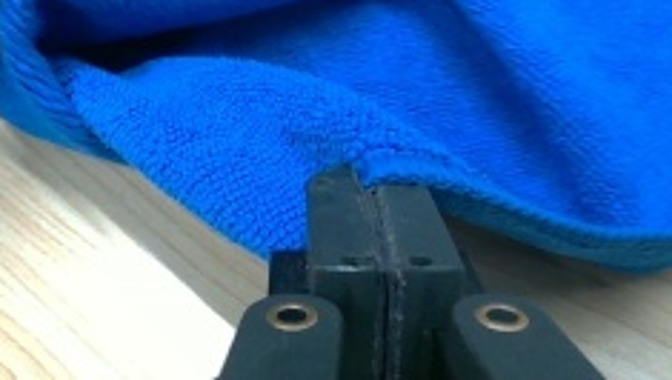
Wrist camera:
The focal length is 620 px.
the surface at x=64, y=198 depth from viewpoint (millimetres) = 176
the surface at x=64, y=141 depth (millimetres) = 165
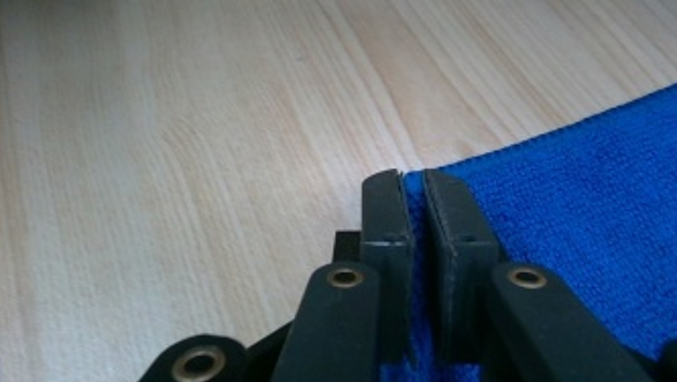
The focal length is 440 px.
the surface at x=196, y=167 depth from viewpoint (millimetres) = 131
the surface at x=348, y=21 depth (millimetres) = 150
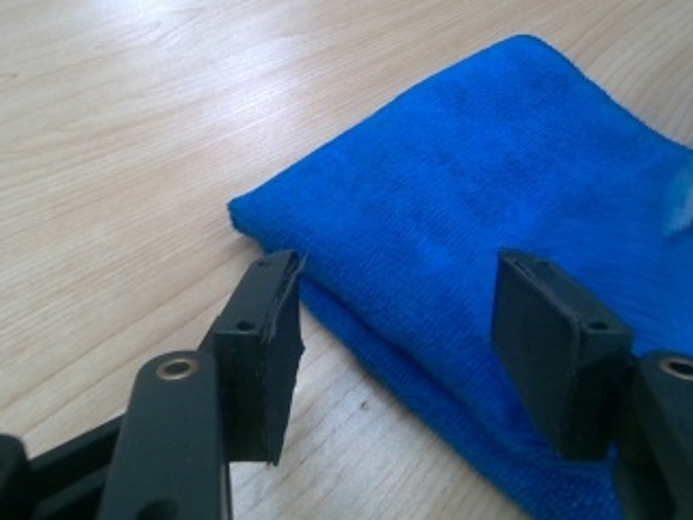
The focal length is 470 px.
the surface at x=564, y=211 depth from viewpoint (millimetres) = 159
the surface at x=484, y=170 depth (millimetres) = 161
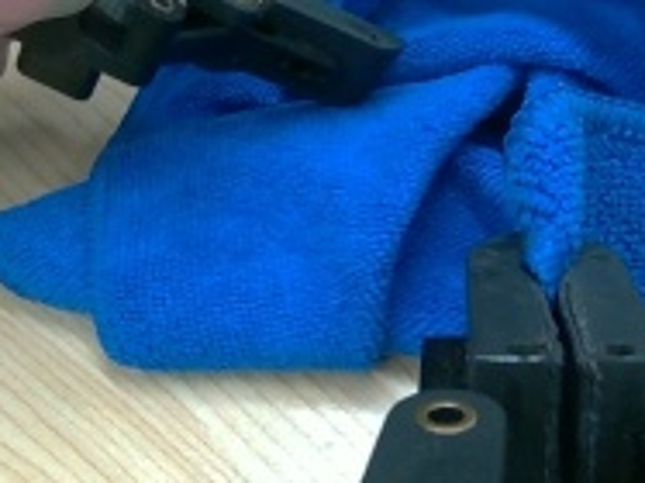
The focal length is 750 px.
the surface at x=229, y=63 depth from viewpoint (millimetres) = 188
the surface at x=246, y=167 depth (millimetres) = 195
